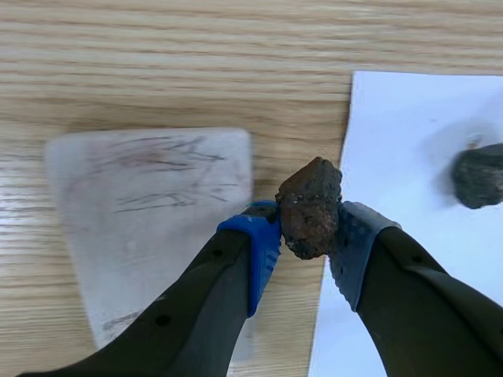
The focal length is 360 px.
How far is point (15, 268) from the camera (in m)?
0.133
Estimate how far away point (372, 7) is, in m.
0.108
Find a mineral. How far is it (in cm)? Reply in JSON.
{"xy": [309, 206], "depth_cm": 13.0}
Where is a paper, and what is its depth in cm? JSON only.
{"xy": [495, 266], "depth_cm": 16.4}
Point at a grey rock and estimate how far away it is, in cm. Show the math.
Pixel: (492, 172)
Edge pixels: (491, 144), (502, 202)
Span in the image = sqrt((502 - 491)^2 + (202 - 144)^2) = 59 px
Physical span: about 2.2 cm
Depth = focal length * physical span / span in the image = 360 * 2.2 / 59 = 13.4 cm
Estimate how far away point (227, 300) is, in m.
0.102
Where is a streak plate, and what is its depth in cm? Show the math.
Pixel: (153, 225)
Edge pixels: (67, 246), (252, 191)
Span in the image = sqrt((252 - 67)^2 + (246 - 191)^2) = 193 px
Physical span: about 6.3 cm
Depth = focal length * physical span / span in the image = 360 * 6.3 / 193 = 11.8 cm
